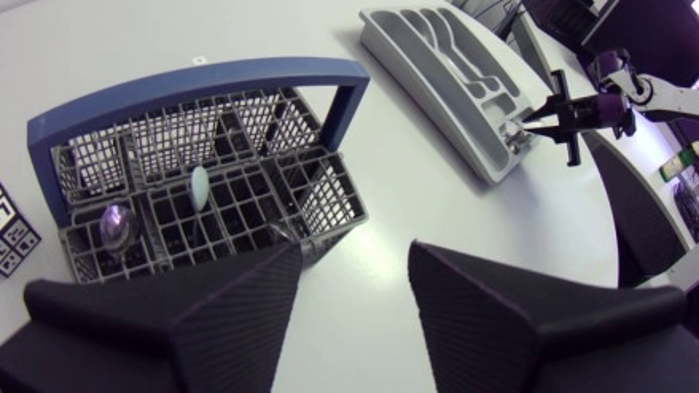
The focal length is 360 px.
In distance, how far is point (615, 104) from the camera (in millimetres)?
426

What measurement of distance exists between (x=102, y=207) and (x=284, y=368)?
0.701 ft

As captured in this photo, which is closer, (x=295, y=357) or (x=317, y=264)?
(x=295, y=357)

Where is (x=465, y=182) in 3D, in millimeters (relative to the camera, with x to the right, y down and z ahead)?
(175, -20, 526)

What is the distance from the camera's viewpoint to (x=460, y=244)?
0.464 m

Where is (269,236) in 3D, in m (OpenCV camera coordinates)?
(-0.055, 0.028, 0.245)

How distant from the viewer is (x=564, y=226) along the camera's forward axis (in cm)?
58.2

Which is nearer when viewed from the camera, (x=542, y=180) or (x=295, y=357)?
(x=295, y=357)

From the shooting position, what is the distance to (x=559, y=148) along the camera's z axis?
711mm

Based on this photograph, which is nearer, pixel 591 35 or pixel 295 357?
pixel 295 357

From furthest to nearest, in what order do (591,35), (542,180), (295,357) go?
(591,35), (542,180), (295,357)

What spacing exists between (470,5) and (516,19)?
1.624ft

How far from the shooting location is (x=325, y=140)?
28.6 centimetres

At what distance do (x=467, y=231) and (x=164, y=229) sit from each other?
38.8 centimetres

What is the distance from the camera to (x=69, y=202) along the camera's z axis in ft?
0.602

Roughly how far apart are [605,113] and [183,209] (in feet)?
1.847

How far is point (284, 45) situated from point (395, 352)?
455mm

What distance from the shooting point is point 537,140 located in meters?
0.628

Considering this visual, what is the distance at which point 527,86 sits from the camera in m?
0.798

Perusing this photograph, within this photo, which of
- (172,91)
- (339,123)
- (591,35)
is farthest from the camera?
(591,35)

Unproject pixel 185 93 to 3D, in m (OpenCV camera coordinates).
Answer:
(-0.078, -0.047, 0.153)

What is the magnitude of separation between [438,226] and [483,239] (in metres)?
0.078

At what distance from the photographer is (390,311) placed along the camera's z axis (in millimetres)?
381
